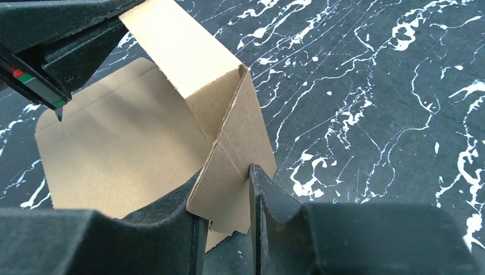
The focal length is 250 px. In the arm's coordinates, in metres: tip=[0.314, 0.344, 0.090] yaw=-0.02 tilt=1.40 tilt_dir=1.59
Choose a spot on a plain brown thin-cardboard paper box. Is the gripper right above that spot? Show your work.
Plain brown thin-cardboard paper box: pixel (155, 124)
Spot straight below the gripper: (229, 169)
Error right in the image: about -0.100 m
Error up in the image: about 0.089 m
Image right, in the arm's axes = (cos(yaw), sin(yaw)) = (cos(-0.02), sin(-0.02)) = (1.000, -0.020)
Image up, in the arm's axes = (-sin(yaw), cos(yaw)) = (0.020, 1.000)
Move = error right * image right + error up * image up = -0.100 * (1.000, -0.020) + 0.089 * (0.020, 1.000) = (-0.098, 0.091) m
Target = tip + move = (0.314, 0.344) + (-0.098, 0.091) = (0.216, 0.435) m
Distance to move = sqrt((-0.098)^2 + 0.091^2) = 0.134 m
Lined up (within 0.02 m)? 0.134 >= 0.02, so no
